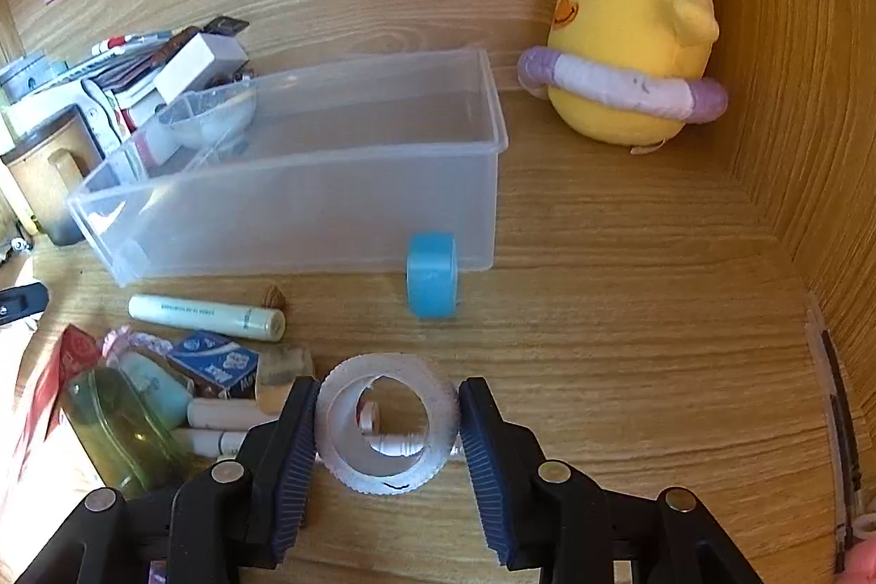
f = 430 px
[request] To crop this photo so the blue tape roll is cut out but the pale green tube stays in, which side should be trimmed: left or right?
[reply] right
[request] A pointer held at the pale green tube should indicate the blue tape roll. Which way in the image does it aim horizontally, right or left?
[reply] right
